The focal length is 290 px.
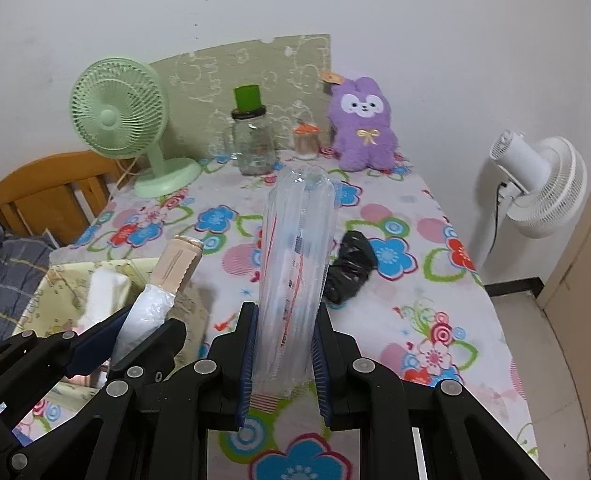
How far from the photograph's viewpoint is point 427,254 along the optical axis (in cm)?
37.6

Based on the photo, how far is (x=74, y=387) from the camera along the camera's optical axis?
15.3 centimetres

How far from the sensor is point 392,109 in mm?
631

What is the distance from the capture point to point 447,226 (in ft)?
1.374

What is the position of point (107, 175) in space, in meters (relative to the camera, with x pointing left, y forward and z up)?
(0.573, 0.730, 0.198)

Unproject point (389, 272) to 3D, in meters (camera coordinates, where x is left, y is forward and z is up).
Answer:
(-0.121, 0.358, -0.042)

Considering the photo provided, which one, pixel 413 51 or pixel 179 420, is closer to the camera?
pixel 179 420

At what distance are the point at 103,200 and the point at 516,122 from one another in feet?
4.224

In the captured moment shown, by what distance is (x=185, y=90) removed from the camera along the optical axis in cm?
60.3

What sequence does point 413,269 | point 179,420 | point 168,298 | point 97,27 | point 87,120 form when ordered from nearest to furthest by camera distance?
point 179,420, point 168,298, point 413,269, point 87,120, point 97,27

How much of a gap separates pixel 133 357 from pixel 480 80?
2.795ft

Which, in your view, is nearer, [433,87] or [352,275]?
[352,275]

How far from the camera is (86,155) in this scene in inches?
25.68

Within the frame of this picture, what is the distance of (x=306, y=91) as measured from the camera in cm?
61.3

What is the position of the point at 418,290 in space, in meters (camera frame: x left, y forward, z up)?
(-0.153, 0.329, -0.062)

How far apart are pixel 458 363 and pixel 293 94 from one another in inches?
24.64

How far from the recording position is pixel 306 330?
0.111 m

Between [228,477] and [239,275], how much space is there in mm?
253

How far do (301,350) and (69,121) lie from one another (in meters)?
0.929

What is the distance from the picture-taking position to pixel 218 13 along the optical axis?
48.3cm

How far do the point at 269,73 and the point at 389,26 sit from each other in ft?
1.012

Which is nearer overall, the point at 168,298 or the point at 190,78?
the point at 168,298

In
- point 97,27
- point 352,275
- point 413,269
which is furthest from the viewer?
point 97,27
